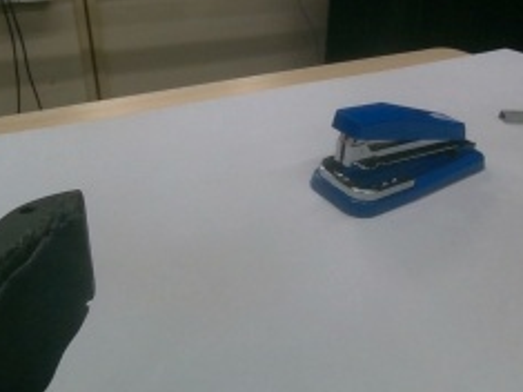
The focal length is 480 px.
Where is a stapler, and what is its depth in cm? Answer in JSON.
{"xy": [403, 154], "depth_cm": 32.8}
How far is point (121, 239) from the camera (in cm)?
28.1
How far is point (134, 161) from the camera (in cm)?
36.1
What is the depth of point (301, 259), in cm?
27.0
